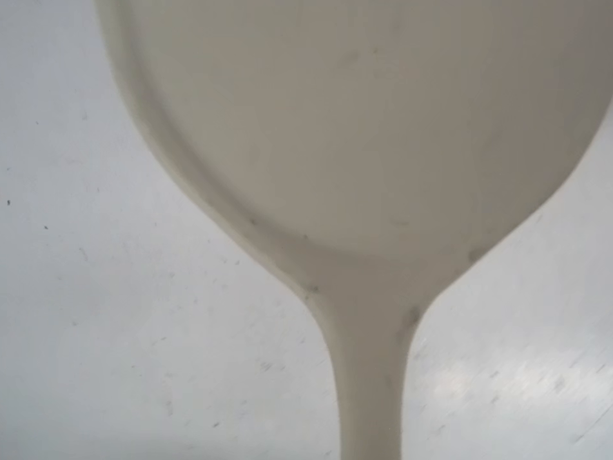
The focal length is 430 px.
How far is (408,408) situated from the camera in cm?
21.7

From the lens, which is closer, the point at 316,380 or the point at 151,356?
the point at 316,380

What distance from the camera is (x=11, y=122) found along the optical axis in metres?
0.28

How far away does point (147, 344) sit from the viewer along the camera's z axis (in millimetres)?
275

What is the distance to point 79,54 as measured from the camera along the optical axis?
9.95 inches

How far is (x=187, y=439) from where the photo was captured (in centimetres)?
27.8

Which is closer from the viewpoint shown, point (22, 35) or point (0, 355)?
point (22, 35)

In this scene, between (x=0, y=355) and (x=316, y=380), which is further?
(x=0, y=355)

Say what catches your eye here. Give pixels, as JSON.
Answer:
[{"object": "cream blade", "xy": [367, 62]}]

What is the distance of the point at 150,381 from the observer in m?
0.28

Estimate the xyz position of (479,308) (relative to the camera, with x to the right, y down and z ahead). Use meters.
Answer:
(0.082, 0.035, 0.197)

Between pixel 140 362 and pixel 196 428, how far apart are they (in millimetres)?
53

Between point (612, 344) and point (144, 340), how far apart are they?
255mm

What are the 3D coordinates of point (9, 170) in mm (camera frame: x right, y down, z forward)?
(-185, -33, 289)

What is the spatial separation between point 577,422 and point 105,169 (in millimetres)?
277

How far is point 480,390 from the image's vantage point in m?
0.20

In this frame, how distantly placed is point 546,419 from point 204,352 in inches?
7.38

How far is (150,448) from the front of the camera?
29.1 centimetres
